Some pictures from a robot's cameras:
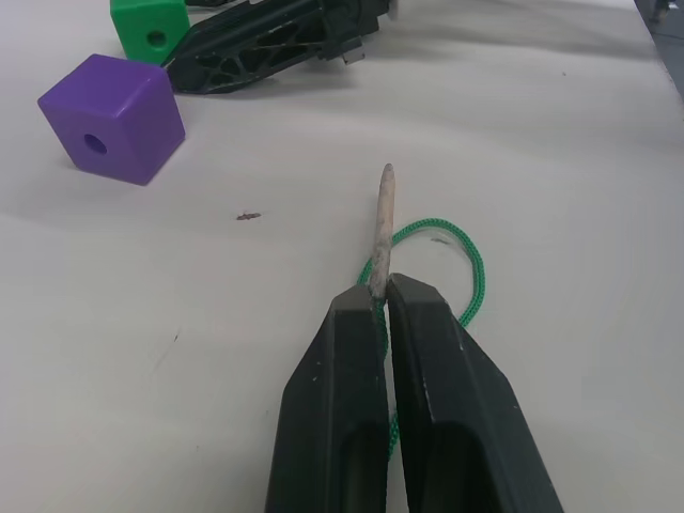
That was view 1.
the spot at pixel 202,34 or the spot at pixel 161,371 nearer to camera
the spot at pixel 161,371

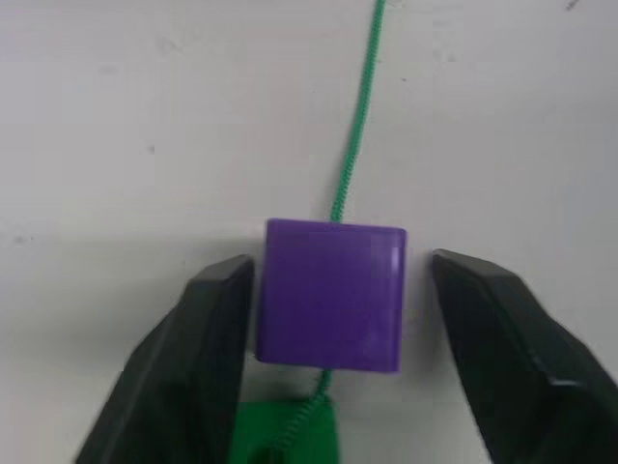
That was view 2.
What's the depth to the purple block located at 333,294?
0.08 meters

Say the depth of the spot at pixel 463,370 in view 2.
0.08 meters

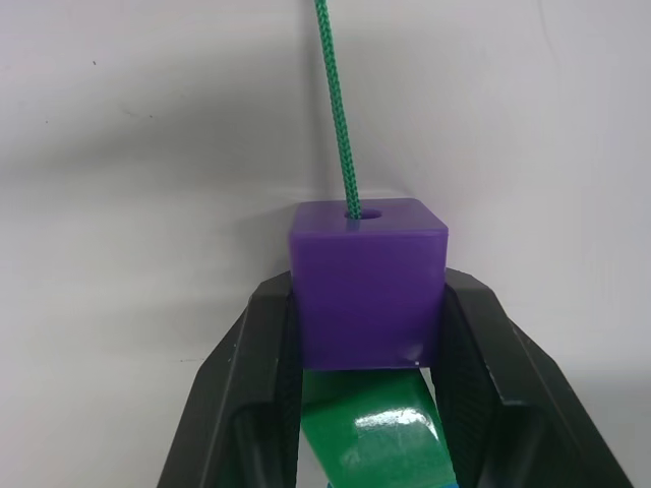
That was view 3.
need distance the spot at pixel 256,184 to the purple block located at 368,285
0.04 meters

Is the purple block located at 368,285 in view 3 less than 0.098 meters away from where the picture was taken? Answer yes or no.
yes

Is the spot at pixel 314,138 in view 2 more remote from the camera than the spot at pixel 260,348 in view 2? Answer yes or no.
yes

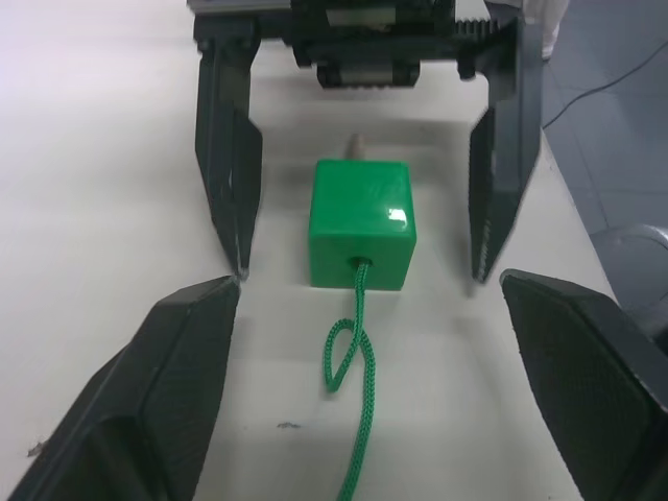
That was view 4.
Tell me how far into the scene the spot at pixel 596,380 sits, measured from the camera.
0.06 meters

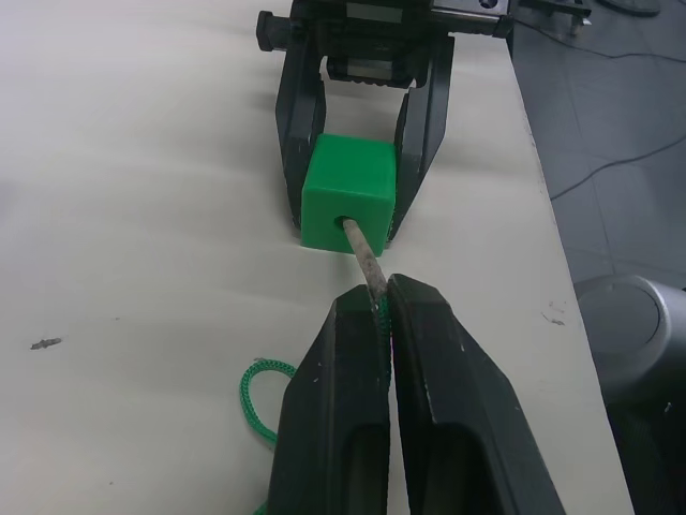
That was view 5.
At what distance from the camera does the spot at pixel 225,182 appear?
0.17 meters

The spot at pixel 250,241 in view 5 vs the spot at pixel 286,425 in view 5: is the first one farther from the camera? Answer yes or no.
yes

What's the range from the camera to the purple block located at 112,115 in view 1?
0.13 meters

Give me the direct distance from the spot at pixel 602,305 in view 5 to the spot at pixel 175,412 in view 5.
0.33 meters

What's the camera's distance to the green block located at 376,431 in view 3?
0.09 meters

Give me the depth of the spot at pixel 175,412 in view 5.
0.11 meters

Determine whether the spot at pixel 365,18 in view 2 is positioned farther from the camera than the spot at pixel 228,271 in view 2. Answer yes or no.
yes

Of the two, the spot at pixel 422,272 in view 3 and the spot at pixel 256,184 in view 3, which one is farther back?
the spot at pixel 256,184 in view 3

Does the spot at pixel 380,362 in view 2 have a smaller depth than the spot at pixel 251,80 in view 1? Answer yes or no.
yes

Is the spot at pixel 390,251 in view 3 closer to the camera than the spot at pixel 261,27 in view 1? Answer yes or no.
yes

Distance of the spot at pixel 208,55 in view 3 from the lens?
0.09 meters

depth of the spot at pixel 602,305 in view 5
0.33 meters

